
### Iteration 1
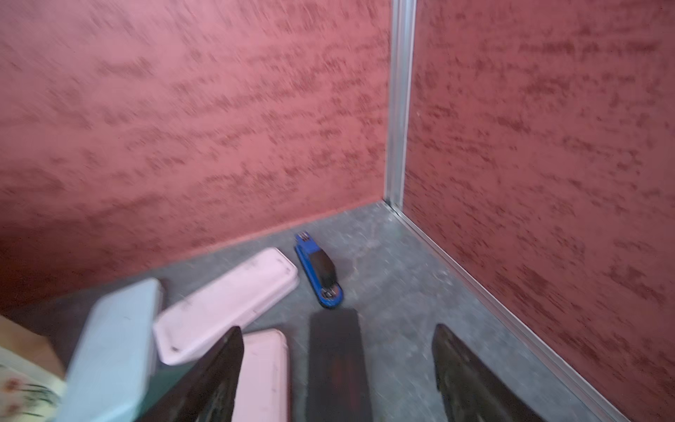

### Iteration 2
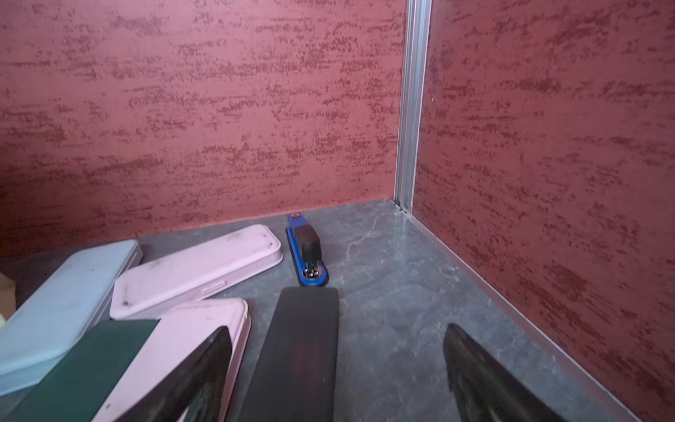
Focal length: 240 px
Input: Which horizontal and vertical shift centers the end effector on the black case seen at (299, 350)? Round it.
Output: left: 0.03 m, down: 0.12 m
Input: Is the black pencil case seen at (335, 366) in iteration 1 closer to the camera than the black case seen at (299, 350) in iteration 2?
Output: no
